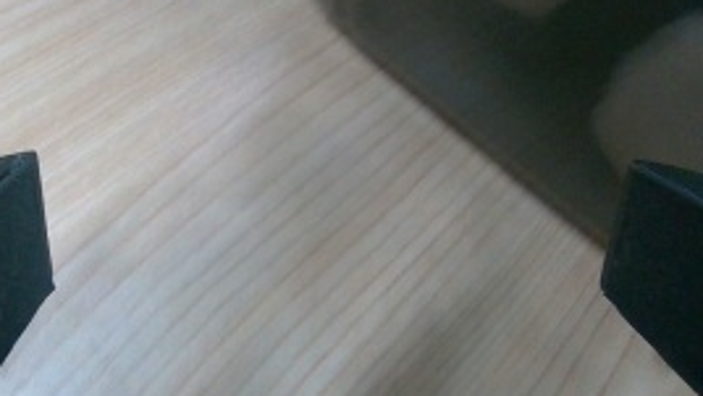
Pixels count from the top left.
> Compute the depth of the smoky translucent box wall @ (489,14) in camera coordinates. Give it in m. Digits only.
0.135
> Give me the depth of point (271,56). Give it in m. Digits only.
0.183
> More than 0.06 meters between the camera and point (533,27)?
yep
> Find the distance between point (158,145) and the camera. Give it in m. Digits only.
0.162
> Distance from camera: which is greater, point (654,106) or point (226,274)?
point (226,274)
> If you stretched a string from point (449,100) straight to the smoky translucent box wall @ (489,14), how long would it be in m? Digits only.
0.041
